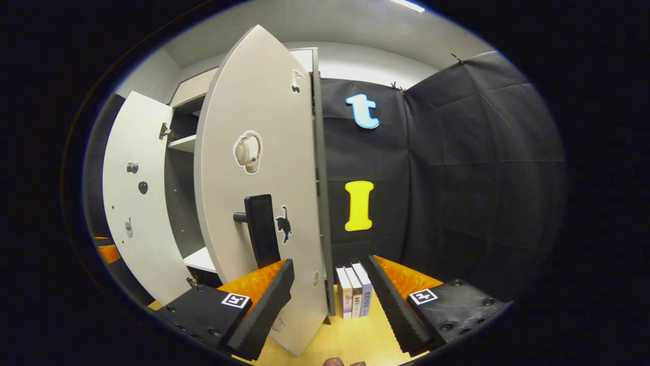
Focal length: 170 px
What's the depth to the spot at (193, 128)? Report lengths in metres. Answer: It's about 0.458 metres away.
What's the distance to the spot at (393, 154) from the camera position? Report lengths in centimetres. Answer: About 99.4 centimetres from the camera.
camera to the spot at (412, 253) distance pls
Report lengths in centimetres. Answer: Approximately 92.0 centimetres.
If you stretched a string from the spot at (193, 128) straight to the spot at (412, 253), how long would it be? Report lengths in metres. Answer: roughly 1.452 metres
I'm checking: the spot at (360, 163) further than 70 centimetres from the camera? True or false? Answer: true
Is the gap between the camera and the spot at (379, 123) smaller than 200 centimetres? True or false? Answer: true
